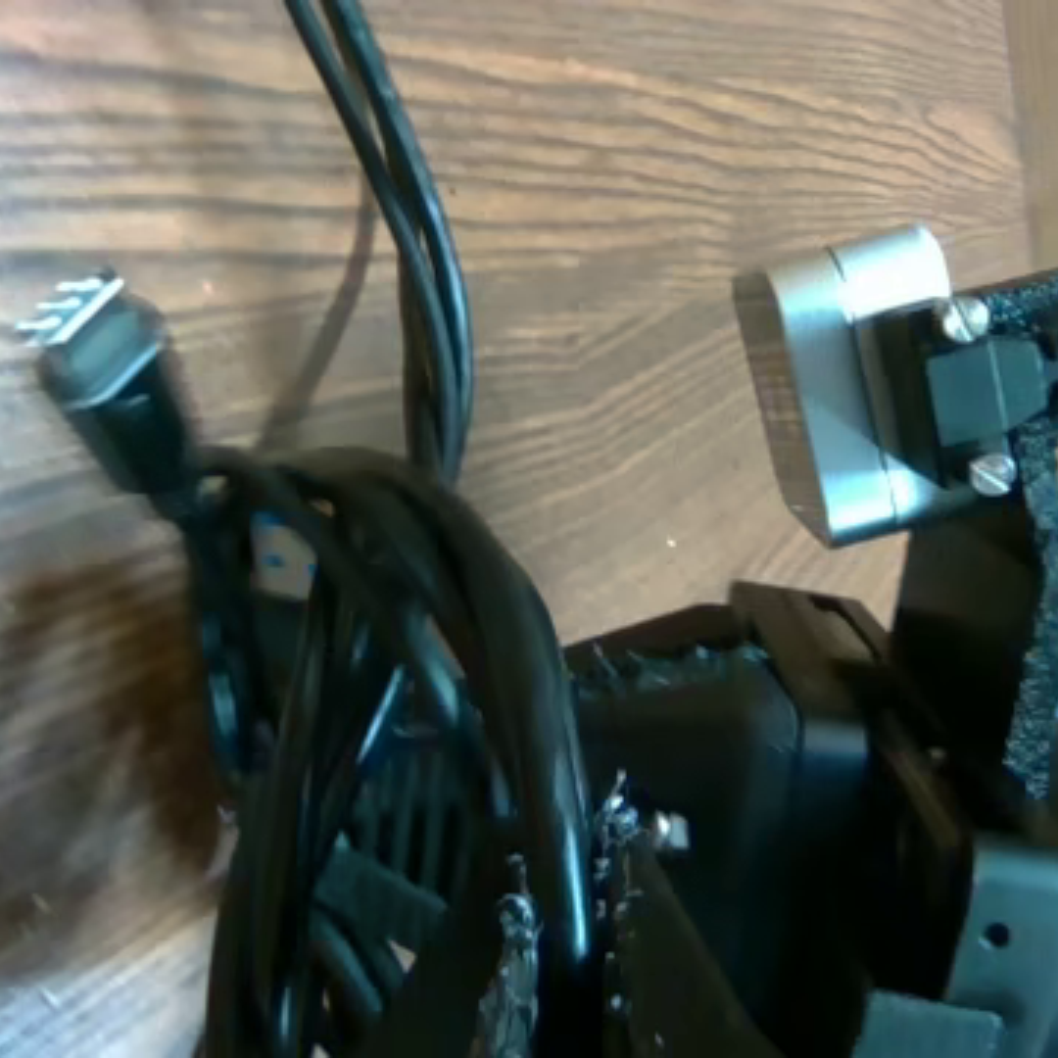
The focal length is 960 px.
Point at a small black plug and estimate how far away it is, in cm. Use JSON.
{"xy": [151, 451], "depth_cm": 14.4}
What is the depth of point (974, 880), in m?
0.107
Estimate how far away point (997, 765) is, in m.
0.126
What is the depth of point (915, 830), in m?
0.119
